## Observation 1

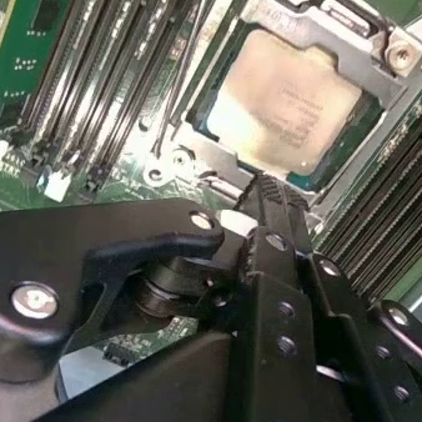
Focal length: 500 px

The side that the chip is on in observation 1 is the right.
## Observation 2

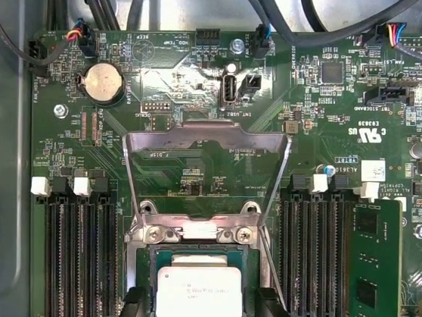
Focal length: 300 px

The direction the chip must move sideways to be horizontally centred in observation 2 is left.
